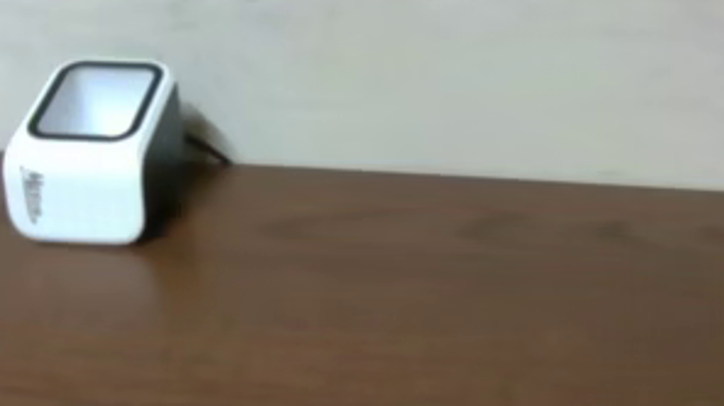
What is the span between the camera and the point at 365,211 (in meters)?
0.556

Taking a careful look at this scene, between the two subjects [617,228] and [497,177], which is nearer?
[617,228]

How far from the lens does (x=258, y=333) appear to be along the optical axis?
424 millimetres

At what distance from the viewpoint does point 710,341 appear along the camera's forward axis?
403 mm

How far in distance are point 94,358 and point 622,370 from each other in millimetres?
267

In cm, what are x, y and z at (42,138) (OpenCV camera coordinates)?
(-19.3, -3.8, 50.8)

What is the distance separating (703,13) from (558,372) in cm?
28.9

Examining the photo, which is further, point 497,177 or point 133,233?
point 497,177

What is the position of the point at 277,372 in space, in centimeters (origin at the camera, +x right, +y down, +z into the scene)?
(-4.1, 8.4, 39.2)

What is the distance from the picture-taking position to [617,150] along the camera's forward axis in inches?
22.74

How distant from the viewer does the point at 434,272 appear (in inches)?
18.74

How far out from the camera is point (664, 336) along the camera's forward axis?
16.12 inches

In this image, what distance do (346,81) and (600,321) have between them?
0.267m

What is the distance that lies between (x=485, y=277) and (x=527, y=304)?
36 mm

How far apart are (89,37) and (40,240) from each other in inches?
6.68

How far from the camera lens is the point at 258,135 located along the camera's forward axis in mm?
622

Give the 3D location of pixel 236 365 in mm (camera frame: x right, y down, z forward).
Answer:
(-62, 82, 397)

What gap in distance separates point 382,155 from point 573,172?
14.4 centimetres

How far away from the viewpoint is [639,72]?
55.2 centimetres

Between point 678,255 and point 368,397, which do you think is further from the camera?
point 678,255

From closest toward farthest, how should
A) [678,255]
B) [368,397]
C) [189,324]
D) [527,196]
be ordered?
[368,397] < [189,324] < [678,255] < [527,196]

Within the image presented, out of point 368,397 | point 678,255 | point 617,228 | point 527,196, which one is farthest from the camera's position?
point 527,196

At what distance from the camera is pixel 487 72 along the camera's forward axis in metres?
0.570
